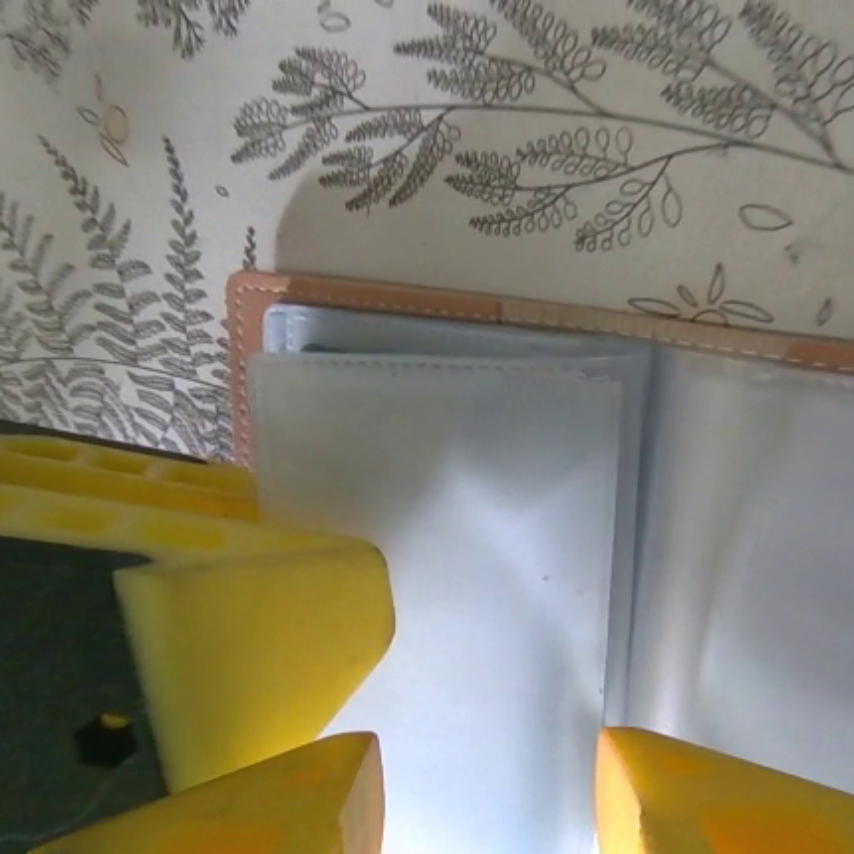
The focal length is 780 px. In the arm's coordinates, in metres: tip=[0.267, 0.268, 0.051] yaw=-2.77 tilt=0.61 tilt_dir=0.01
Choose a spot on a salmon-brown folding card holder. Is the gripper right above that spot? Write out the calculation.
Salmon-brown folding card holder: at (807, 557)
Spot straight below the gripper: (593, 667)
Offset right in the image ≈ 0.028 m
Offset up in the image ≈ 0.020 m
Image right, in the arm's axes = (cos(yaw), sin(yaw)) = (cos(-2.77), sin(-2.77)) = (-0.932, -0.363)
Image up, in the arm's axes = (-sin(yaw), cos(yaw)) = (0.363, -0.932)
Move = offset right · image right + offset up · image up = 0.028 · (-0.932, -0.363) + 0.020 · (0.363, -0.932) = (-0.019, -0.029) m
New position = tip + move = (0.267, 0.268) + (-0.019, -0.029) = (0.248, 0.239) m
Distance to move = √((-0.019)² + (-0.029)²) = 0.035 m
Lined up (within 0.02 m)? 0.035 ≥ 0.02, so no
